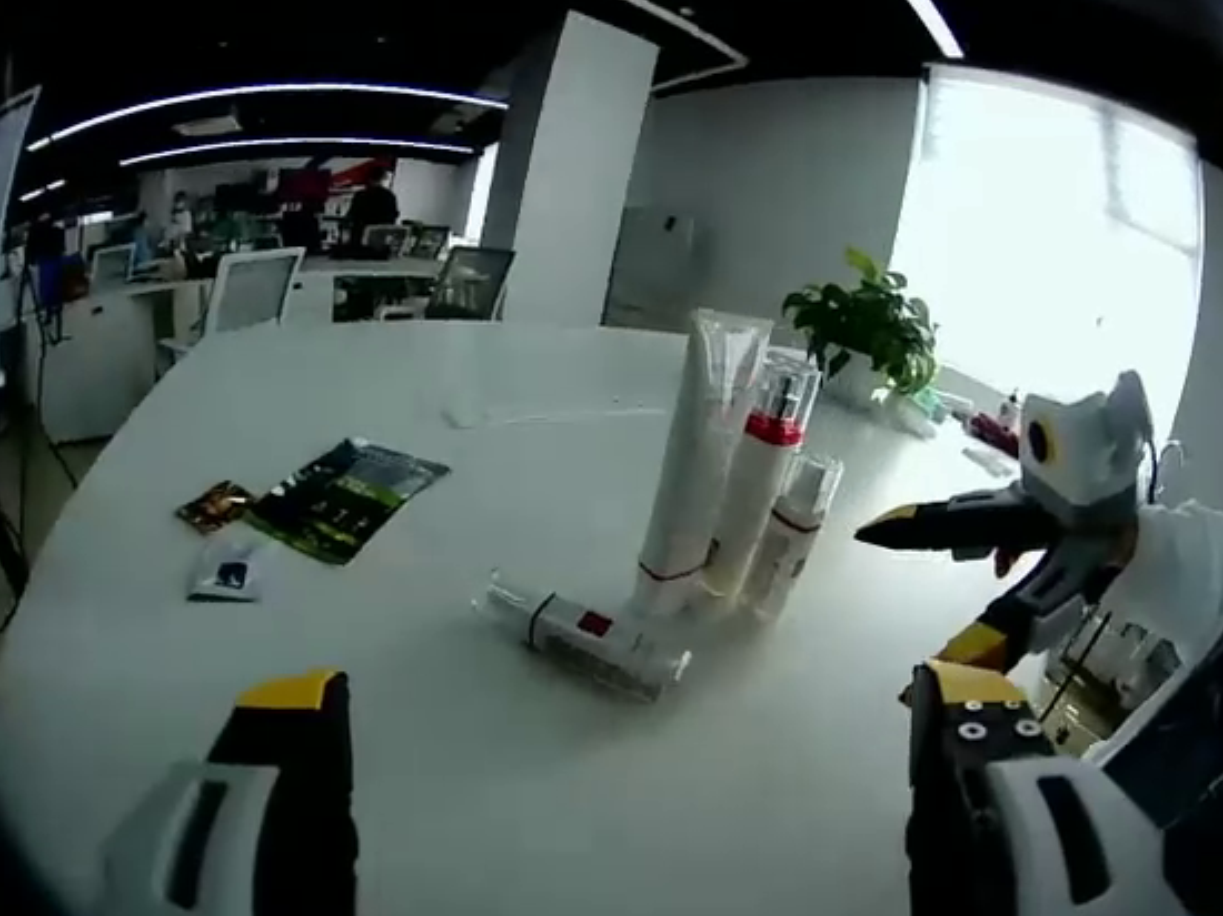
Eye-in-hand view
In reality, the tube located at column 712, row 399 is four centimetres wide.
The potted plant and the shorter white bottle located at column 797, row 516 differ in depth, and the closer of them is the shorter white bottle.
Measured point to point, the shorter white bottle located at column 797, row 516 and the potted plant located at column 866, row 332 are eighty-five centimetres apart.
